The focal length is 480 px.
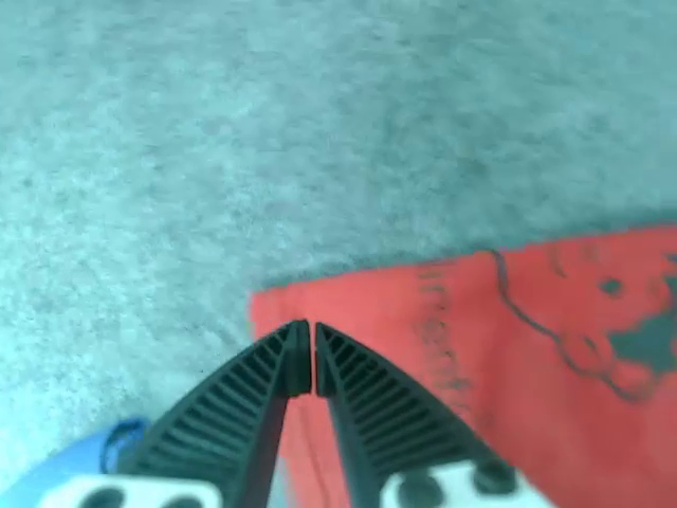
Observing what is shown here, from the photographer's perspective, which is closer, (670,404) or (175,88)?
(670,404)

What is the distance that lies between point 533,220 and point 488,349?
0.06 meters

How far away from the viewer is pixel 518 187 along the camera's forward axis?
0.734 feet

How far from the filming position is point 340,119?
0.759 ft

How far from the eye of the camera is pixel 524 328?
0.700ft

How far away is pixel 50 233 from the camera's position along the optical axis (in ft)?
0.80

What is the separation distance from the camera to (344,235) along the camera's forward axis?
0.758 ft

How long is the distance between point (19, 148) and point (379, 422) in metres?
0.25

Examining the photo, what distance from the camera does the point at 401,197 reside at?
229mm

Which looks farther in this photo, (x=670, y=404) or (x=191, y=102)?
(x=191, y=102)

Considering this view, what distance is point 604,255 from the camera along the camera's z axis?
0.704ft

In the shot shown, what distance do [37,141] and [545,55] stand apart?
0.25 metres

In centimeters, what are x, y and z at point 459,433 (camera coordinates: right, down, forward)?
(2.2, 3.2, 8.7)

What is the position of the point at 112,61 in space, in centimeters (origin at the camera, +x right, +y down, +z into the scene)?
(-11.3, -9.7, 24.2)

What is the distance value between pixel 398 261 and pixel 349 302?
0.03 metres

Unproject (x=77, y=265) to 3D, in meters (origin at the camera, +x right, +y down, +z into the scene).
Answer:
(-0.131, 0.005, 0.243)

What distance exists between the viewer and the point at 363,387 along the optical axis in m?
0.10

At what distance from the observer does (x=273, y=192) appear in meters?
0.23

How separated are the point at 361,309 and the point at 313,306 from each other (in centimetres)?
2.3

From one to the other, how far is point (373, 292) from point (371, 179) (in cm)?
5.4
